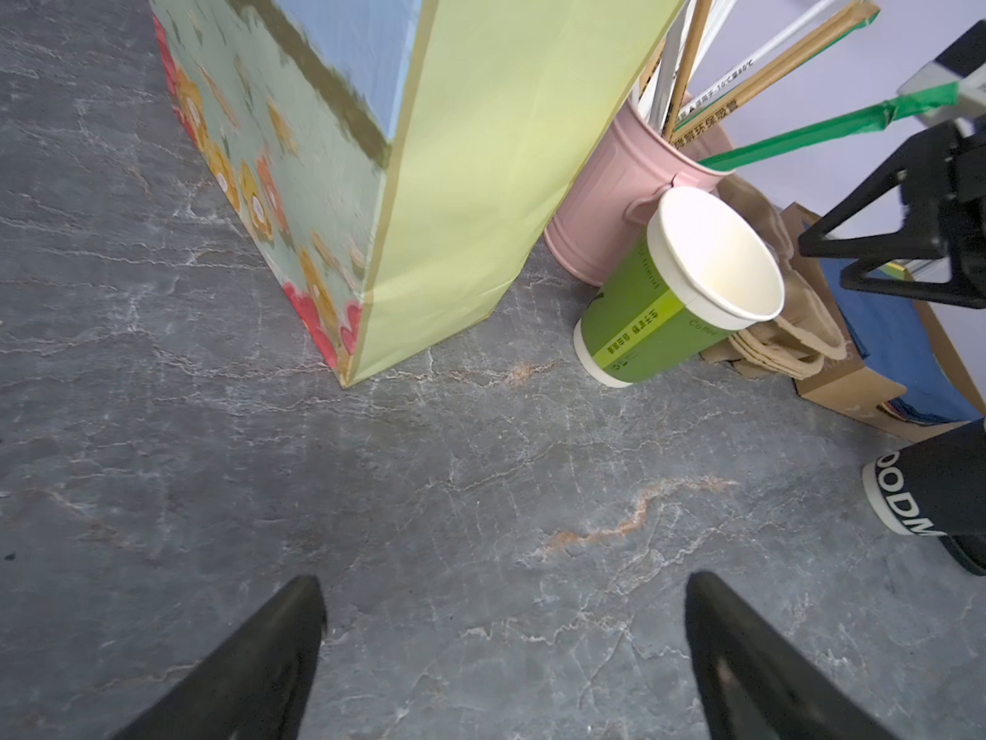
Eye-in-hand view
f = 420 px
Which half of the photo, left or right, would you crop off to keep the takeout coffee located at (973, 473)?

left

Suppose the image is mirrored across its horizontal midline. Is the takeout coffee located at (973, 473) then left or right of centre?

right

